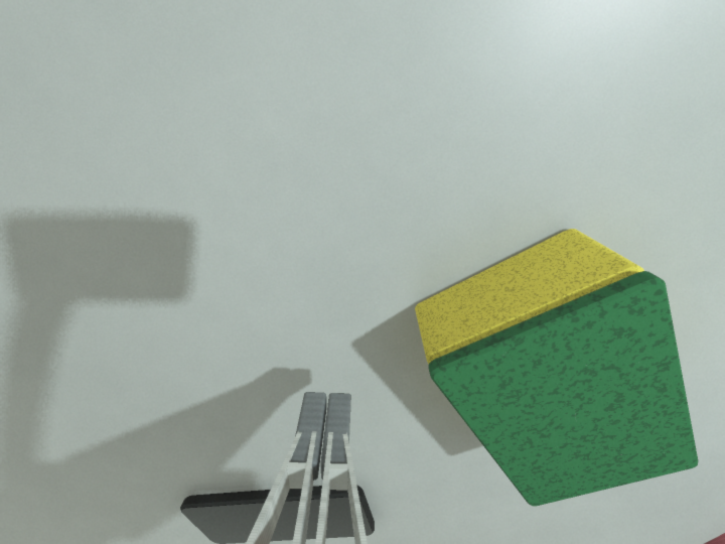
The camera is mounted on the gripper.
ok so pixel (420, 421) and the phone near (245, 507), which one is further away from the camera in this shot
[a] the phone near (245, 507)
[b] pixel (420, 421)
[a] the phone near (245, 507)
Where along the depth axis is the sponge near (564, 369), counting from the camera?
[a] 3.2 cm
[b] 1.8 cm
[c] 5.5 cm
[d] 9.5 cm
[d] 9.5 cm
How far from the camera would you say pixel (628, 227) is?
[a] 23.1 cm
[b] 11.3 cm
[b] 11.3 cm
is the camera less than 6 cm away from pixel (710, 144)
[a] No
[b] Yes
[a] No
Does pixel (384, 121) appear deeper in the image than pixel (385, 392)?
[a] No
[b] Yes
[a] No
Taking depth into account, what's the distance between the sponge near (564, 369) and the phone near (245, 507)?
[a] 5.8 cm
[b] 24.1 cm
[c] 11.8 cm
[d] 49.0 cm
[b] 24.1 cm
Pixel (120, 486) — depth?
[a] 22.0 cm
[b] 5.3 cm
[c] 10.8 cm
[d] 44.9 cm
[a] 22.0 cm
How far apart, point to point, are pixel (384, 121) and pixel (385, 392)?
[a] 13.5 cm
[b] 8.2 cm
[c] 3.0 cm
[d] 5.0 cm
[a] 13.5 cm
